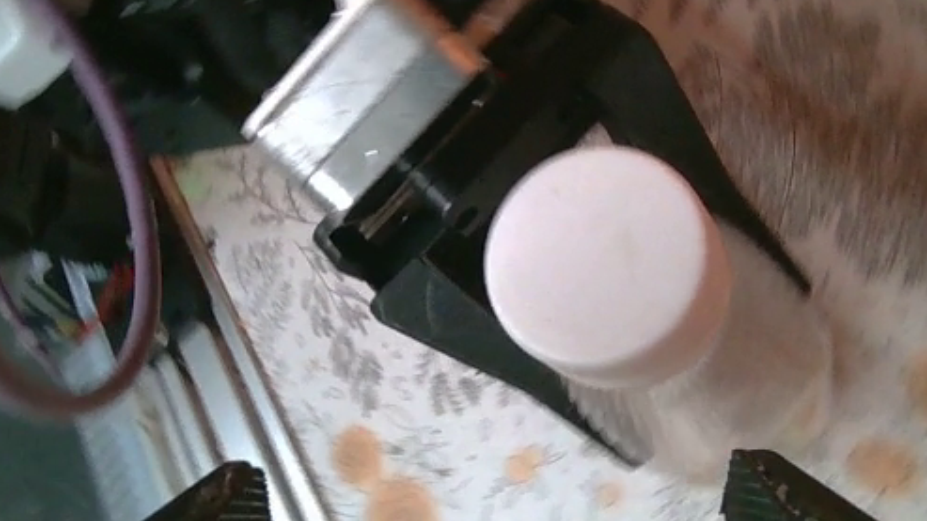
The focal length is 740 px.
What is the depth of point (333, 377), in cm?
38.8
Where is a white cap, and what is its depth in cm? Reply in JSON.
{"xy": [606, 268], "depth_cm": 11.9}
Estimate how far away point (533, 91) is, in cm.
19.0
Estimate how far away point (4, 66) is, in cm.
22.9
